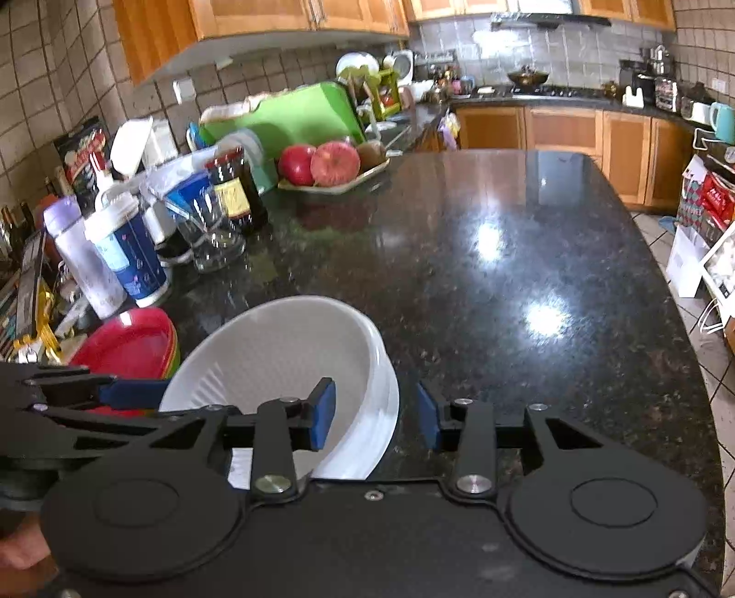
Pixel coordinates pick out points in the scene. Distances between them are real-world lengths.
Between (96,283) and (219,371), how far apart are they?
14.72 inches

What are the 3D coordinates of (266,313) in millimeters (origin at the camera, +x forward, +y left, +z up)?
(171, 58, -6)

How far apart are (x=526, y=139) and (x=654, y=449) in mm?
2331

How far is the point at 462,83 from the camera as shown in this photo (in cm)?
206.9

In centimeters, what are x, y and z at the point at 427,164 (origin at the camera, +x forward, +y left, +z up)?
(53.2, -8.3, 22.8)

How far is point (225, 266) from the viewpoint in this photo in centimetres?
40.3

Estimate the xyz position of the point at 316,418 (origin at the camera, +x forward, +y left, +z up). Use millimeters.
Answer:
(93, 17, -33)

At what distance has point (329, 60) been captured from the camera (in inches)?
61.49

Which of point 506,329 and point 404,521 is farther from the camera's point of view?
point 506,329

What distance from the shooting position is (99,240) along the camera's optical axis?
30.4 centimetres

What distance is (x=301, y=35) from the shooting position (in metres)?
0.950

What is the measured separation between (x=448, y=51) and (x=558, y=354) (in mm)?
2768

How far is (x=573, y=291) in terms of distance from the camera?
0.793 feet

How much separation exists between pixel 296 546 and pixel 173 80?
121.9 centimetres

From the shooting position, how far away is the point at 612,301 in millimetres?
222

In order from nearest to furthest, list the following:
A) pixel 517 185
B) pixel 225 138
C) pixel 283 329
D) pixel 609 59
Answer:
pixel 283 329, pixel 517 185, pixel 225 138, pixel 609 59

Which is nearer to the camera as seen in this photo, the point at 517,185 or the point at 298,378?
the point at 298,378

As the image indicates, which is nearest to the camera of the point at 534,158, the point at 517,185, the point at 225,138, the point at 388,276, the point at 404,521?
the point at 404,521

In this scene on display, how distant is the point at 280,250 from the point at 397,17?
214.2 cm

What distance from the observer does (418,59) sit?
7.069 feet

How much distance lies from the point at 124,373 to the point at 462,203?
1.376 ft

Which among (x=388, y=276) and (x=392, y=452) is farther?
(x=388, y=276)

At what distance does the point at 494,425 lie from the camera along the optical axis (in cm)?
7.8
